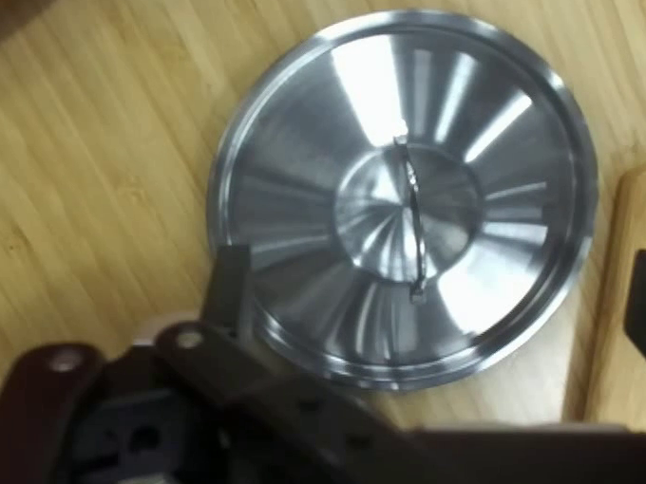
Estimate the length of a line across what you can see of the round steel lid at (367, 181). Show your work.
True span ≈ 12.0 cm
Opposite edges: (234, 118), (573, 280)
Span in pixels = √((573 - 234)² + (280 - 118)²) = 376 px
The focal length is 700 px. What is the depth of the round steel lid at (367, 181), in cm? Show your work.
Distance from the camera = focal length · true span / span in pixels = 700 · 12.0 / 376 = 22.3 cm
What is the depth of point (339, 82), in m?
0.206
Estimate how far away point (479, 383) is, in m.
0.241
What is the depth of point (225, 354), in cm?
11.1
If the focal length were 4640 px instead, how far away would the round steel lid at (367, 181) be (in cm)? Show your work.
Distance from the camera = focal length · true span / span in pixels = 4640 · 12.0 / 376 = 148.1 cm
